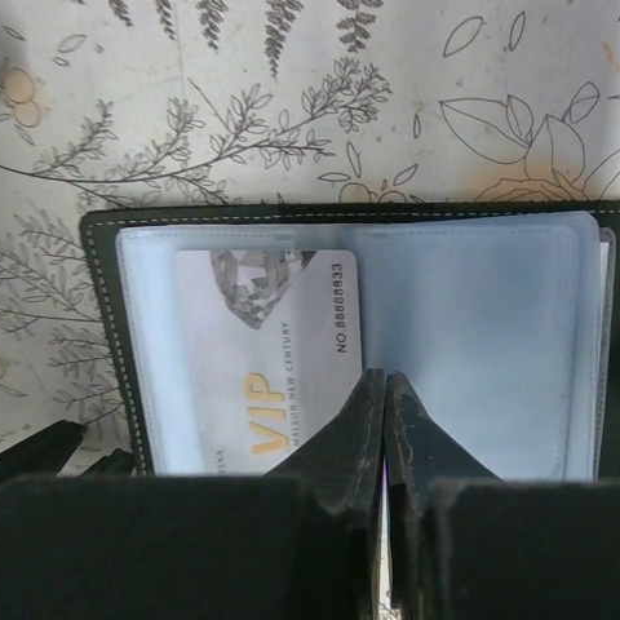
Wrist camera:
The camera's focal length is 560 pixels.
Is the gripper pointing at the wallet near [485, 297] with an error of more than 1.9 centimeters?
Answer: yes
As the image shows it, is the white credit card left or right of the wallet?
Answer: left
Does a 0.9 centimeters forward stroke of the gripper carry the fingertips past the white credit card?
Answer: no
